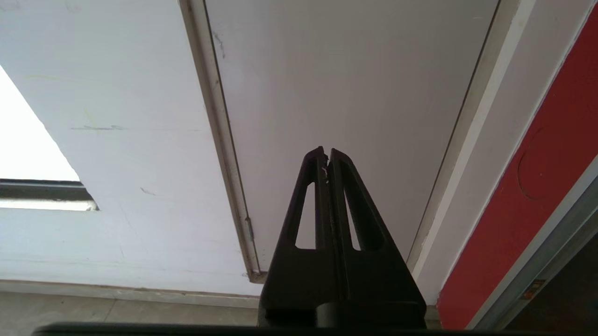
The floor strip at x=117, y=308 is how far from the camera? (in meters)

1.194

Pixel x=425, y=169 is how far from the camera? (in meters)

0.741

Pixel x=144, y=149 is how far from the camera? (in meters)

0.724

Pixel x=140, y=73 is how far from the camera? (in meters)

0.601

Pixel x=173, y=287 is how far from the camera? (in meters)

1.152

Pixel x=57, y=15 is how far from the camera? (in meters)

0.542

